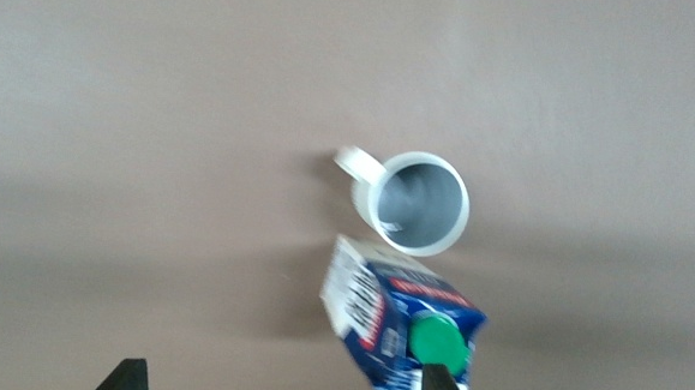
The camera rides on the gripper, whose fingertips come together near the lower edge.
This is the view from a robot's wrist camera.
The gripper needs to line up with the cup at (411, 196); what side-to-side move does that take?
10.8 cm right
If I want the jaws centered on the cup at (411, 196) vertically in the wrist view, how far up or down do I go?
5.2 cm up
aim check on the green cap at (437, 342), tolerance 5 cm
no
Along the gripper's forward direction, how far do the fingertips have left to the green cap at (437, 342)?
9.2 cm
